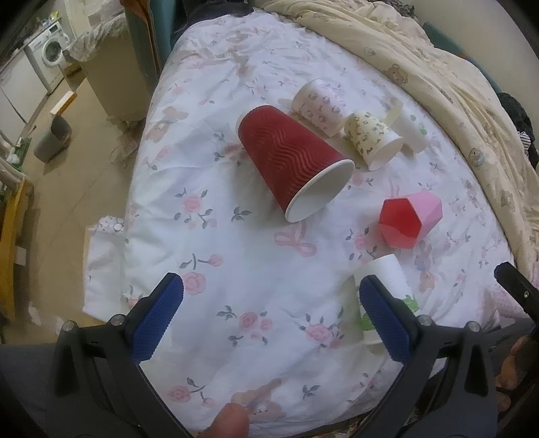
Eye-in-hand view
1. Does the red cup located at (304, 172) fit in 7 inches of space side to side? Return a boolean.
True
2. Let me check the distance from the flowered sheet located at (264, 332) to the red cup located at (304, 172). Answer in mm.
It's about 151 millimetres.
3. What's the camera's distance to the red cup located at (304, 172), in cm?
Estimated at 16.8 centimetres.
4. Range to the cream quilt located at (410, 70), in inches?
The camera is 13.1 inches from the cream quilt located at (410, 70).
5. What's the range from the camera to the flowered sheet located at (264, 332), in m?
Around 0.177 metres.
